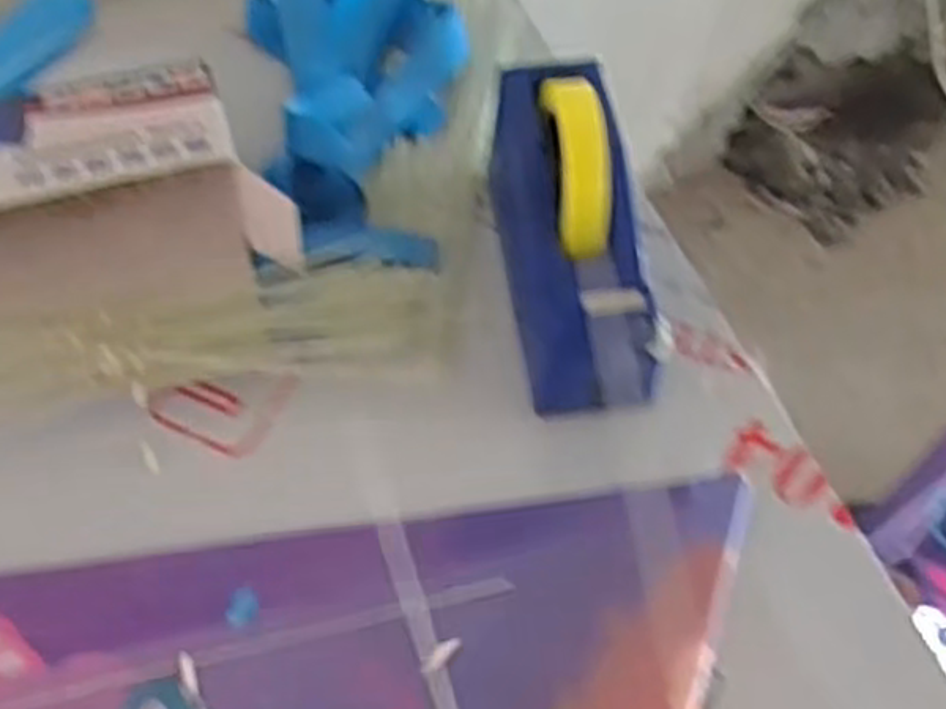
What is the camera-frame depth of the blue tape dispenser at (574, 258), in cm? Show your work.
Edges: (536, 66), (608, 409)
Real size parallel to the image plane: about 20.2 cm
Size in the image = sqrt((608 - 536)^2 + (409 - 66)^2) = 350 px
Focal length: about 1120 px
Distance = focal length * real size / size in the image = 1120 * 20.2 / 350 = 64.6 cm
